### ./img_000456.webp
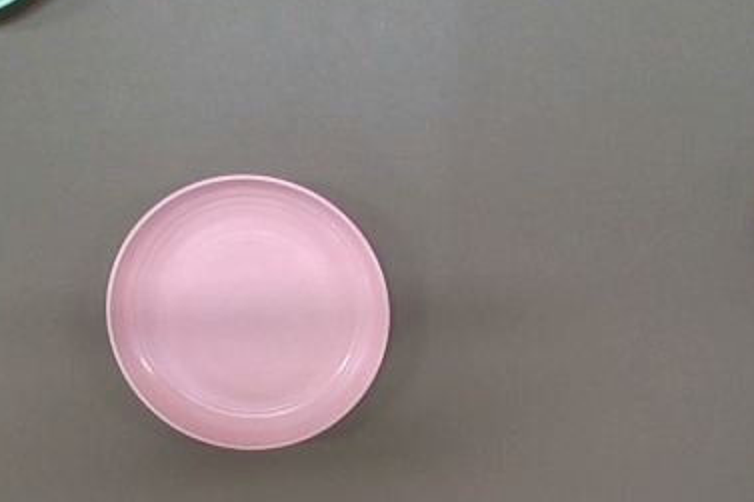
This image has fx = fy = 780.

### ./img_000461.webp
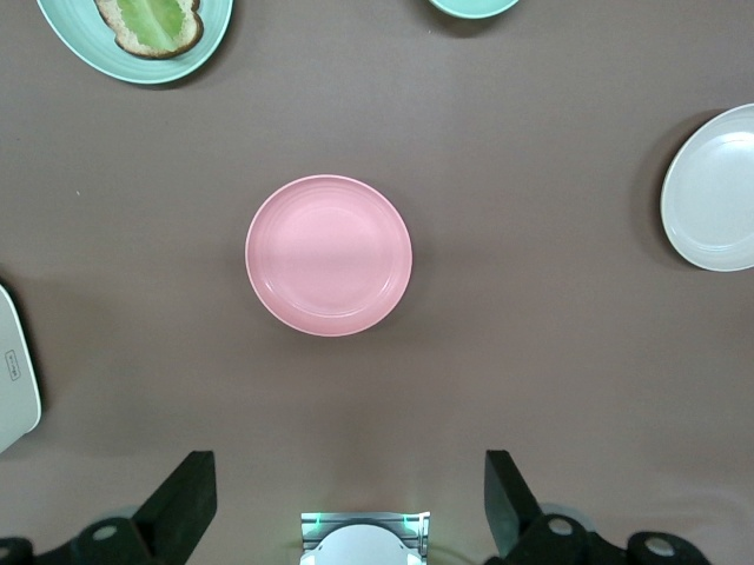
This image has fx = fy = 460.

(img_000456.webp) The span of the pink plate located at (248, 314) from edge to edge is 0.199 metres.
